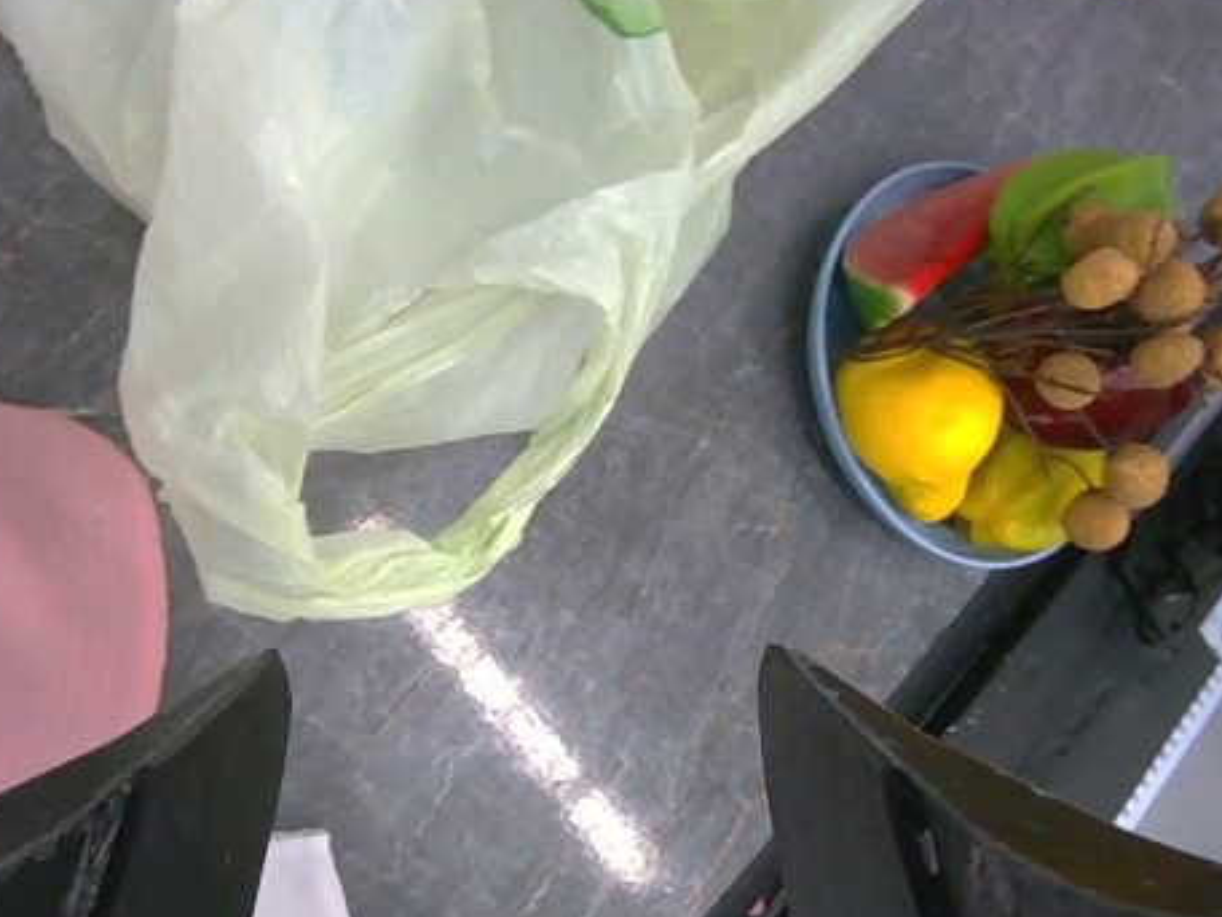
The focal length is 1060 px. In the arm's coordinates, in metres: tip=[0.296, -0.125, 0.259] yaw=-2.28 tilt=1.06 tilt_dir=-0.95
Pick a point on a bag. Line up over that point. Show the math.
Bag: pixel (430, 140)
Spot straight below the gripper: (263, 681)
Error right in the picture ≈ 0.022 m
Error up in the picture ≈ 0.145 m
Picture right, in the arm's axes = (cos(yaw), sin(yaw)) = (cos(-2.28), sin(-2.28)) = (-0.651, -0.759)
Picture up, in the arm's axes = (-sin(yaw), cos(yaw)) = (0.759, -0.651)
Move = error right * picture right + error up * picture up = 0.022 * (-0.651, -0.759) + 0.145 * (0.759, -0.651) = (0.096, -0.111) m
Target = tip + move = (0.296, -0.125) + (0.096, -0.111) = (0.392, -0.236) m
Length of the move = sqrt(0.096^2 + (-0.111)^2) = 0.147 m
Lined up before the move (within 0.02 m)? 0.147 >= 0.02, so no
